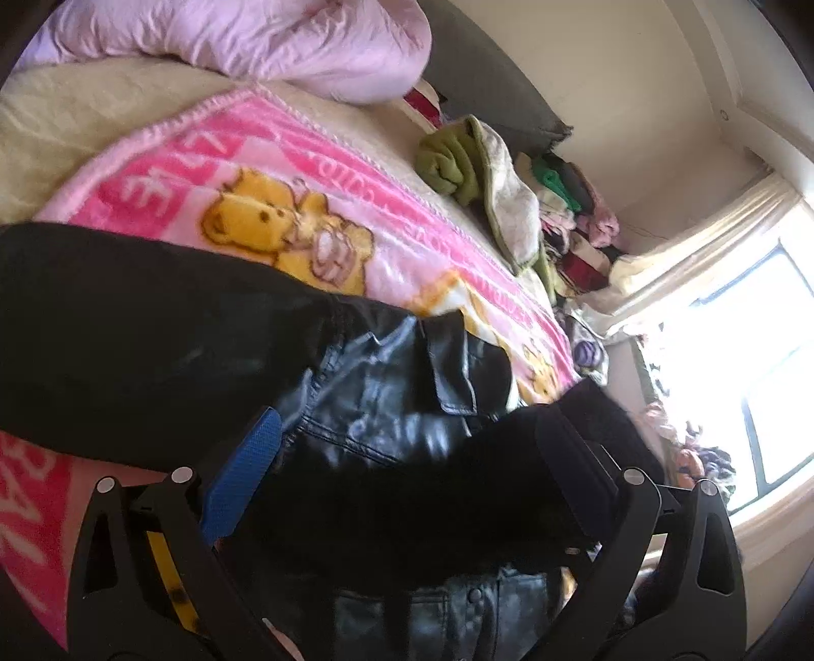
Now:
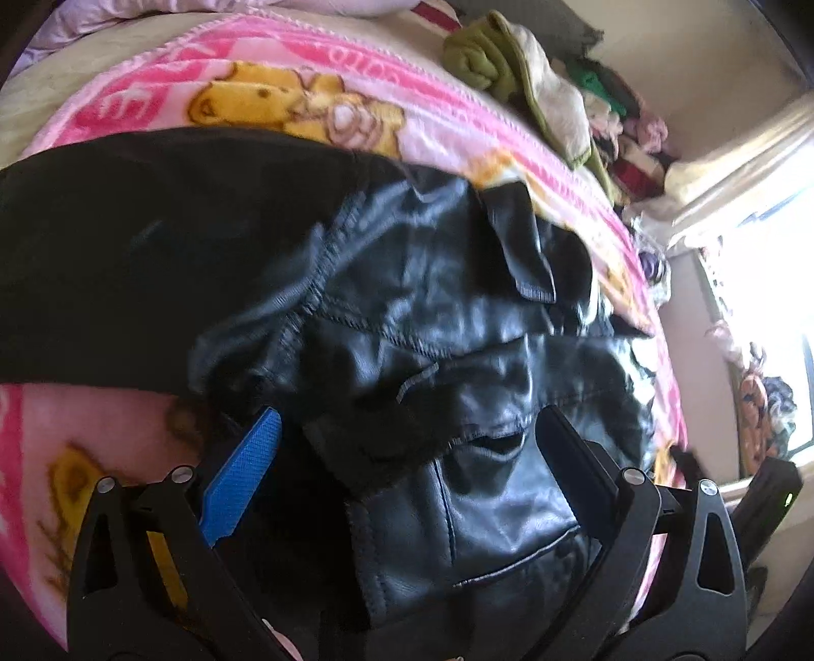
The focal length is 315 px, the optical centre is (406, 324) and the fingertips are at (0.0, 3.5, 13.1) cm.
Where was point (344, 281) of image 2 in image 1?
[323, 408]
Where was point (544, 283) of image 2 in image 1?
[466, 401]
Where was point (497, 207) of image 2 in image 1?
[436, 340]
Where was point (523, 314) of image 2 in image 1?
[447, 424]
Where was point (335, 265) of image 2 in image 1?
[317, 397]
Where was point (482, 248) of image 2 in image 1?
[420, 374]
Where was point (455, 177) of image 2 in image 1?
[406, 315]
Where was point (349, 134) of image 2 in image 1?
[327, 266]
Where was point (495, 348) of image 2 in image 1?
[422, 452]
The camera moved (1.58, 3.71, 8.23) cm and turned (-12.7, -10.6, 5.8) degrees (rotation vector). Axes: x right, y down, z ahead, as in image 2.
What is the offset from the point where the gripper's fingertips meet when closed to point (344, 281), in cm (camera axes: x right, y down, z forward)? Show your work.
Same point in image 1: (323, 408)
Lens distortion: too large to triangulate
Depth ≈ 15.6 cm
Right of the camera = (x - centre x) × depth / focal length = (344 - 406) × 15.6 / 315 = -3.1 cm
Down from the camera = (y - centre y) × depth / focal length = (281 - 324) × 15.6 / 315 = -2.1 cm
Offset = (right, down, depth) - fingertips = (-3.1, -2.1, 15.6) - (0.0, 3.5, 13.1) = (-3.1, -5.6, 2.5) cm
Would the fingertips close on that exact spot? no
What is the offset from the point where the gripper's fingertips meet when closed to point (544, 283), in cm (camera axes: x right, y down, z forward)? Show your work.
Same point in image 1: (466, 401)
Lens distortion: too large to triangulate
Depth ≈ 25.6 cm
Right of the camera ≈ 12.1 cm
Down from the camera ≈ -3.6 cm
Offset = (right, down, depth) - fingertips = (12.1, -3.6, 25.6) - (0.0, 3.5, 13.1) = (12.1, -7.1, 12.5) cm
Would the fingertips close on that exact spot? no
